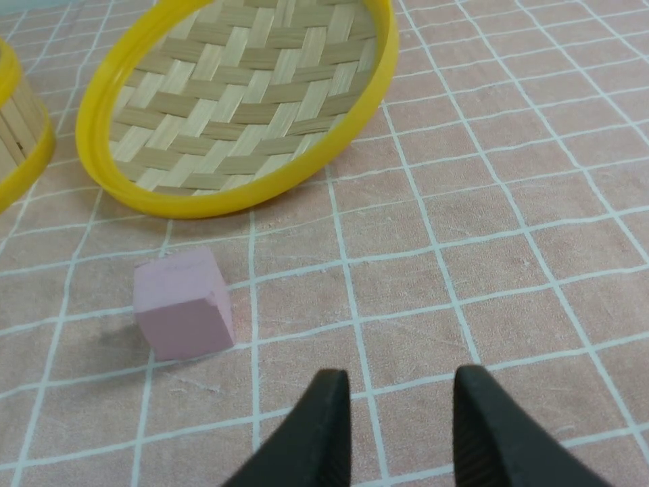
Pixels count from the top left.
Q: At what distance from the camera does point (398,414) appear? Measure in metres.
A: 0.247 metres.
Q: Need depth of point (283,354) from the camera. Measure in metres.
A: 0.281 metres.
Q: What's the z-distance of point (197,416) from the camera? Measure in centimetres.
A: 26.4 centimetres.
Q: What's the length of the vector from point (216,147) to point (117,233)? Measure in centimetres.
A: 8.4 centimetres.
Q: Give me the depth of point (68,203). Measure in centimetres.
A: 40.4 centimetres.
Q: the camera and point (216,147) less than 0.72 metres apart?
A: Yes.
